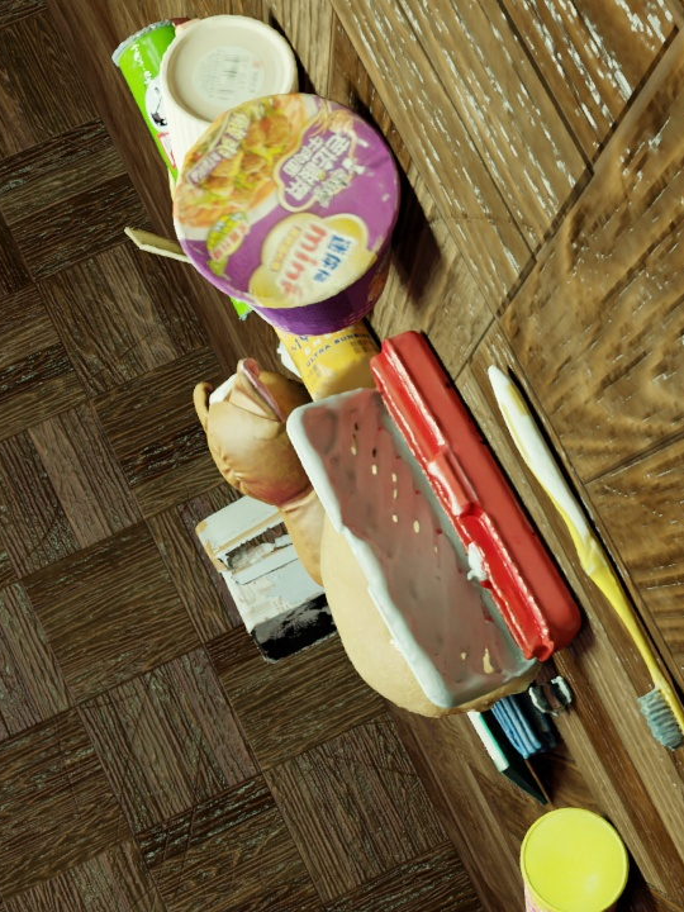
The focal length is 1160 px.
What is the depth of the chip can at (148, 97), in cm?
93.6
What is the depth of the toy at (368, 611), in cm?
76.8
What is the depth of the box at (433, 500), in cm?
66.7
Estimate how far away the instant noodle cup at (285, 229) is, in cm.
60.6
